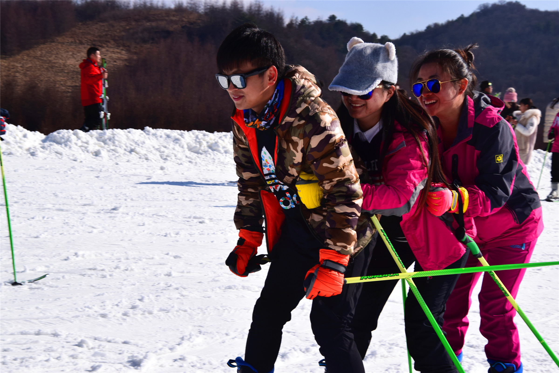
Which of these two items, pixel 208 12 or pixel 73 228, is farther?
pixel 208 12

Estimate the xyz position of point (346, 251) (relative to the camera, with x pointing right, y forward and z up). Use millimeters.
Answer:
(234, 1578, -227)

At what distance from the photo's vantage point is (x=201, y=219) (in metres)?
5.34

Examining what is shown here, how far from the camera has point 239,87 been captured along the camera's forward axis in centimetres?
159

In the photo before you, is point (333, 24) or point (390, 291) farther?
point (333, 24)

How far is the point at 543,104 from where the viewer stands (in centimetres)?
4322

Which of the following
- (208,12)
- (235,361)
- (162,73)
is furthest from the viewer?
(208,12)

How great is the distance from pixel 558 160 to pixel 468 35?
61113mm

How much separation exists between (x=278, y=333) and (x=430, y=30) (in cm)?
6800

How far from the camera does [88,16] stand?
31.2m

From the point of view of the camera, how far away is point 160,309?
9.34 feet

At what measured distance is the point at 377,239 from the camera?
2.12 meters

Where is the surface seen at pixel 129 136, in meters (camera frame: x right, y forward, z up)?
(-3.36, 10.13, 1.12)

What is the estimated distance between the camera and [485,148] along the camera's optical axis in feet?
6.35

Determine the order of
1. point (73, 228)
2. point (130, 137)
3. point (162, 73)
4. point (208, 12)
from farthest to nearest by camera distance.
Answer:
point (208, 12)
point (162, 73)
point (130, 137)
point (73, 228)

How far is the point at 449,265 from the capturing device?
6.21ft

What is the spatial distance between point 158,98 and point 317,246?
64.1ft

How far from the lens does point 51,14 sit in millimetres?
28172

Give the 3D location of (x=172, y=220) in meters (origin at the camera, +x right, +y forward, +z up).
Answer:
(-1.24, 5.23, -0.39)

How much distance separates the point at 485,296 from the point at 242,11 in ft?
115

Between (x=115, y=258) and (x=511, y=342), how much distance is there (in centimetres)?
300

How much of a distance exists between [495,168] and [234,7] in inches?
1403
